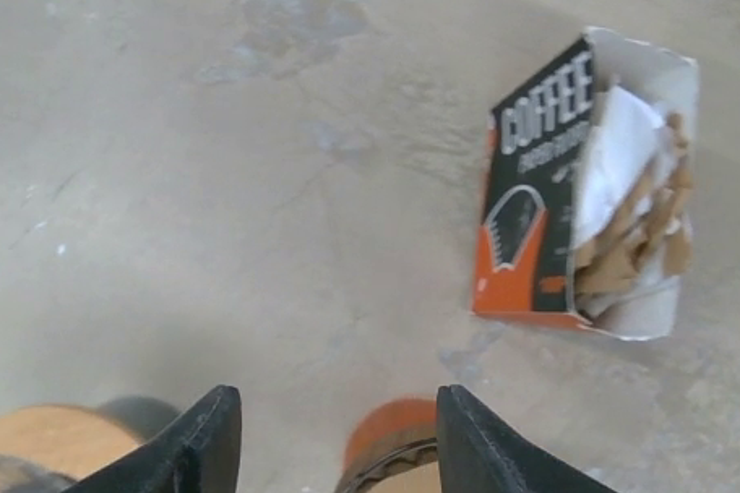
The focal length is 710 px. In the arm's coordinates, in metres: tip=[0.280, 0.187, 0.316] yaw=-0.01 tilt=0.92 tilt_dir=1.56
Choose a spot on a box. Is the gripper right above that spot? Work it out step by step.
Box: pixel (546, 119)
Going straight down, the gripper lands at: (345, 361)
Error right in the picture ≈ 0.107 m
Error up in the picture ≈ 0.130 m
Picture right, in the arm's axes = (cos(yaw), sin(yaw)) = (cos(-0.01), sin(-0.01)) = (1.000, -0.010)
Picture up, in the arm's axes = (-sin(yaw), cos(yaw)) = (0.010, 1.000)
Move = error right · picture right + error up · picture up = 0.107 · (1.000, -0.010) + 0.130 · (0.010, 1.000) = (0.108, 0.129) m
Target = tip + move = (0.280, 0.187) + (0.108, 0.129) = (0.388, 0.316) m
Length of the move = √(0.108² + 0.129²) = 0.168 m
Lined up (within 0.02 m)? 0.168 ≥ 0.02, so no
